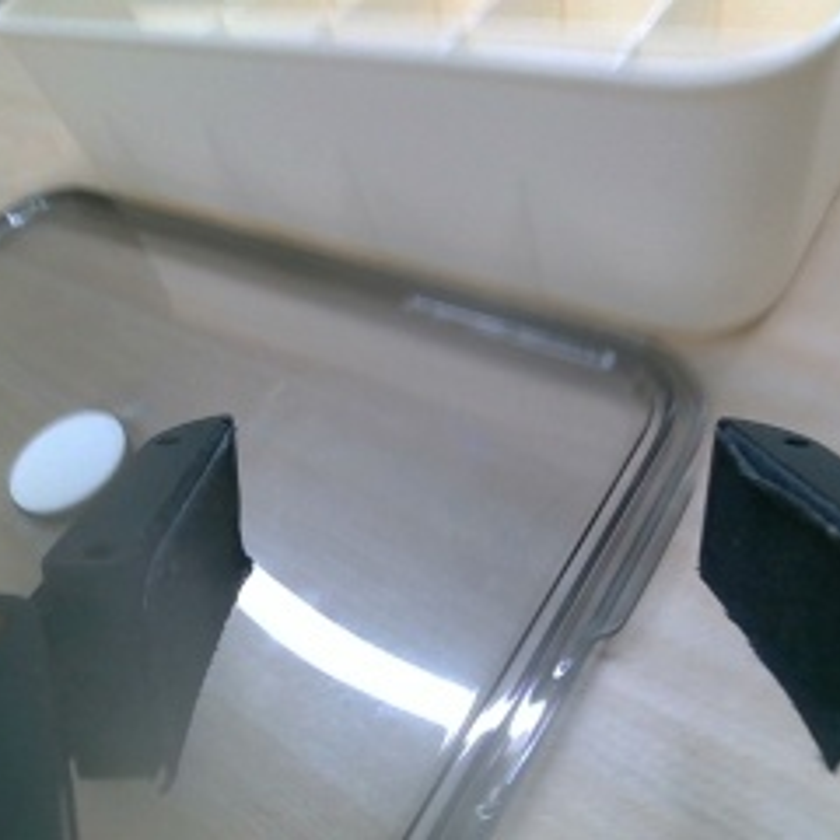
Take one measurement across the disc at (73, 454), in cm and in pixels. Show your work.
Actual span ≈ 3.7 cm
Endpoints: (21, 507), (115, 413)
Span in pixels = √((115 - 21)² + (507 - 413)²) = 133 px
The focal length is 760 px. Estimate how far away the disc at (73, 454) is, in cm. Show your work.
Distance from the camera = focal length · actual span / span in pixels = 760 · 3.7 / 133 = 21.1 cm
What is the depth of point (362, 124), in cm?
19.7
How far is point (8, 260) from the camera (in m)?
0.311
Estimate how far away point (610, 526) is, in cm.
16.9
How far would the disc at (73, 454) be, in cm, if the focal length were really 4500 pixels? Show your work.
Distance from the camera = focal length · actual span / span in pixels = 4500 · 3.7 / 133 = 125.2 cm
